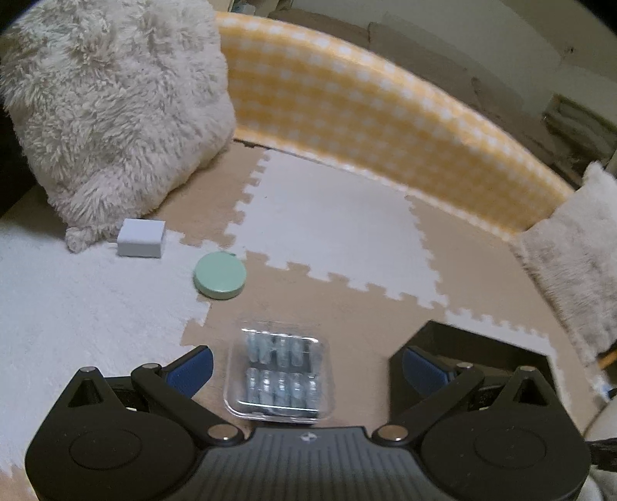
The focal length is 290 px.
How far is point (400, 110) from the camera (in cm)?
40.1
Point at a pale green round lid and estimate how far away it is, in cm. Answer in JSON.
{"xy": [219, 277], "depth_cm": 25.7}
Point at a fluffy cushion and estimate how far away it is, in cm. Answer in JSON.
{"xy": [116, 98], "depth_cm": 18.0}
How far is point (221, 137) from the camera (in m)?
0.355
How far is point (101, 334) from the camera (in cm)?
19.1
